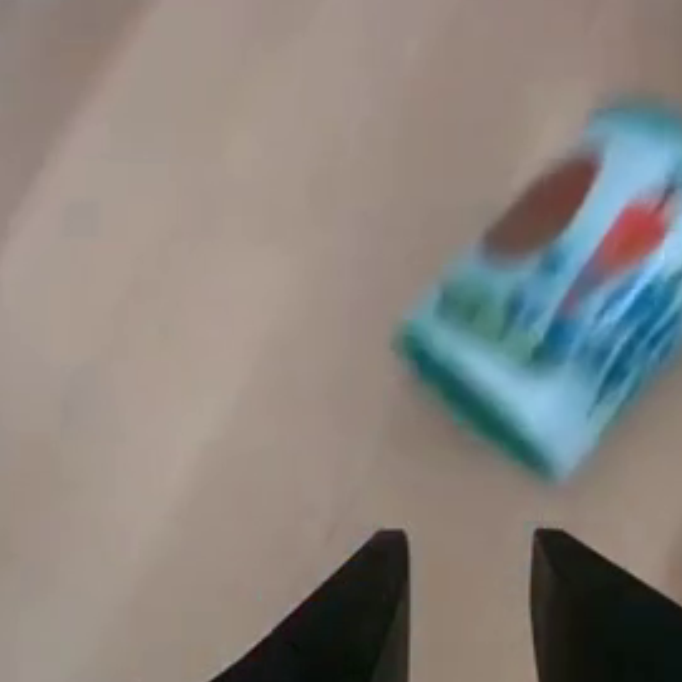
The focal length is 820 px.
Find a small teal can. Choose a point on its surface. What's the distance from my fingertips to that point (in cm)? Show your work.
Where the fingertips would meet: pixel (465, 560), depth ≈ 11.0 cm
Small teal can: pixel (625, 247), depth ≈ 19.9 cm
Forward = object depth - fingertip depth = 19.9 - 11.0 = 8.9 cm
Right of the fingertips ≈ 4.7 cm
Down from the fingertips ≈ -6.1 cm
Total distance = √(forward² + right² + down²) = √(8.9² + 4.7² + (-6.1)²) = 11.8 cm
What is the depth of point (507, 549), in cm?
25.2
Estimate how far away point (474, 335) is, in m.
0.20
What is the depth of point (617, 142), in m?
0.20
